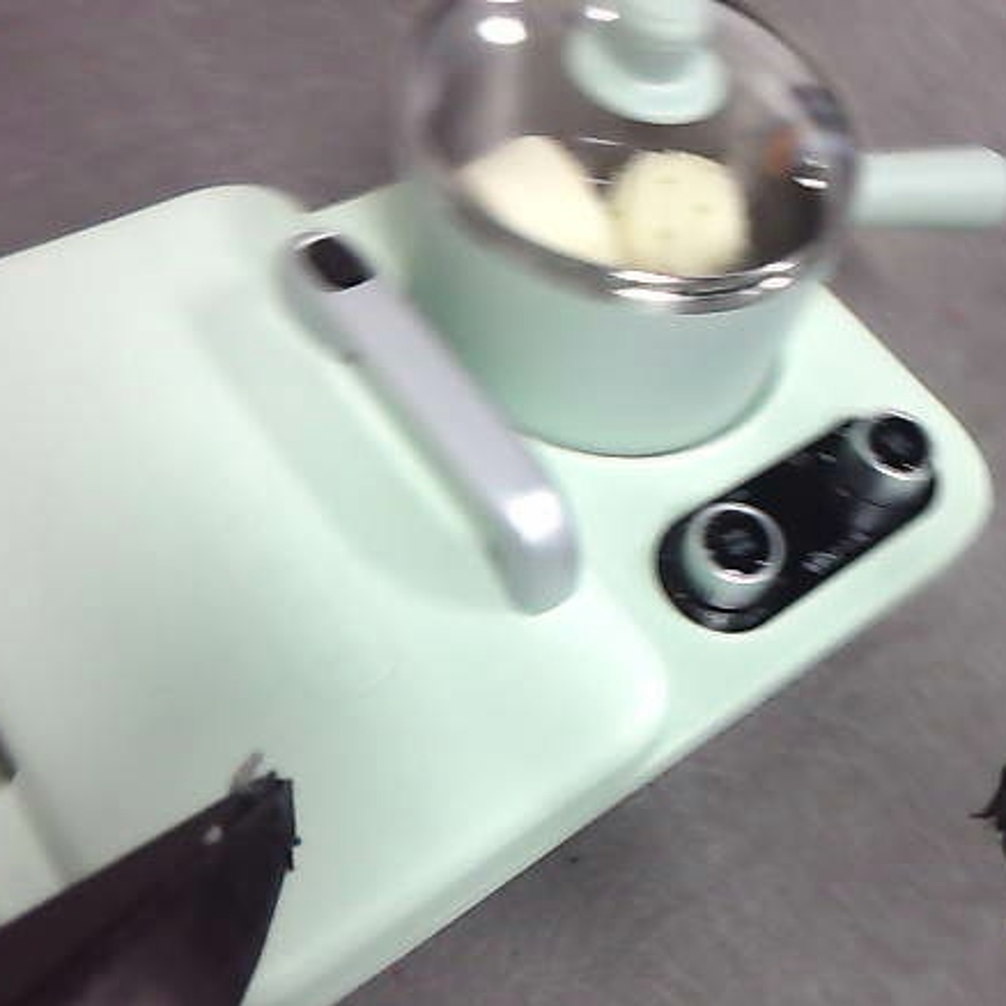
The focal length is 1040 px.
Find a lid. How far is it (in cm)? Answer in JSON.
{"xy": [671, 173], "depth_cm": 35.0}
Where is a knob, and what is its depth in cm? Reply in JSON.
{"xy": [733, 550], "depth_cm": 36.0}
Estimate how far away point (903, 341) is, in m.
0.535
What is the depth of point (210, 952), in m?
0.103
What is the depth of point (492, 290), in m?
0.335
